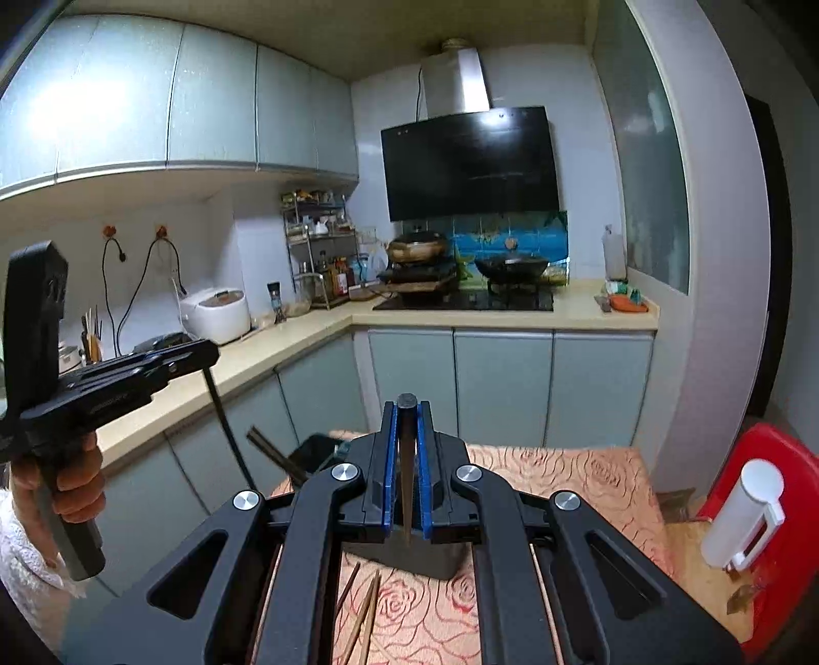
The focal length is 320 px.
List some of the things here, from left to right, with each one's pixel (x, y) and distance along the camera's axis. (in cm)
white rice cooker: [221, 316]; 103.9 cm
black pepper grinder: [274, 288]; 128.3 cm
metal spice rack: [292, 215]; 140.4 cm
black range hood: [495, 160]; 125.5 cm
black wok: [513, 268]; 112.7 cm
black gas stove: [523, 297]; 125.6 cm

